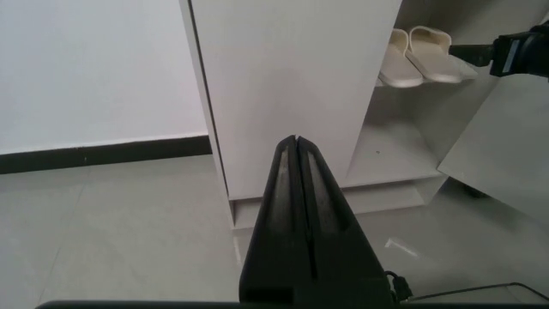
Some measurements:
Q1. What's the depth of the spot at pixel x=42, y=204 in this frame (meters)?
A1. 0.562 meters

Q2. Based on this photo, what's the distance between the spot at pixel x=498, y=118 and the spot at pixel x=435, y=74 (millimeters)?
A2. 105 millimeters

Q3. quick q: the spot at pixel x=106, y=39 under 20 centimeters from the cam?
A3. no

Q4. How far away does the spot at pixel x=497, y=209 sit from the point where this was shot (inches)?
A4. 22.5 inches

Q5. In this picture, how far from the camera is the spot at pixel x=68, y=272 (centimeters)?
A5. 48.1 centimeters

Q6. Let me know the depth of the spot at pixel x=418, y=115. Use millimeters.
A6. 545 millimeters

